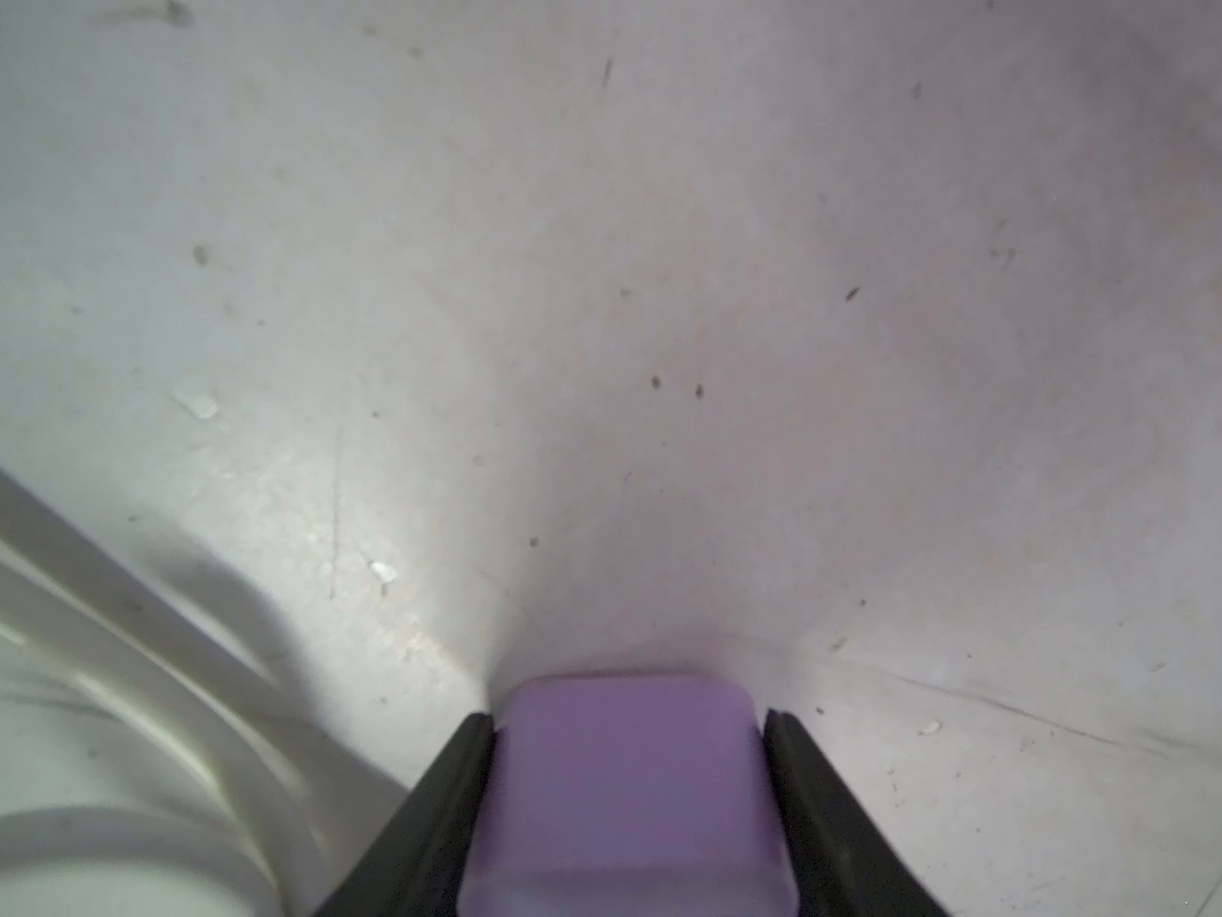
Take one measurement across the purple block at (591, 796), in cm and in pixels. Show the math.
Real size ≈ 4.5 cm
Edge pixels: (484, 796), (773, 796)
Size in pixels = 773 - 484 = 289 px
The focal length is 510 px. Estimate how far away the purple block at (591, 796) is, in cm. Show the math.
Depth = focal length × real size / size in pixels = 510 × 4.5 / 289 = 7.9 cm
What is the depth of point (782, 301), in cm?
7.9
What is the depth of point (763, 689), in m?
0.109
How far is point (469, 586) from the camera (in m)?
0.087
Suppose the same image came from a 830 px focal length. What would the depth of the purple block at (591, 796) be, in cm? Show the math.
Depth = focal length × real size / size in pixels = 830 × 4.5 / 289 = 12.9 cm
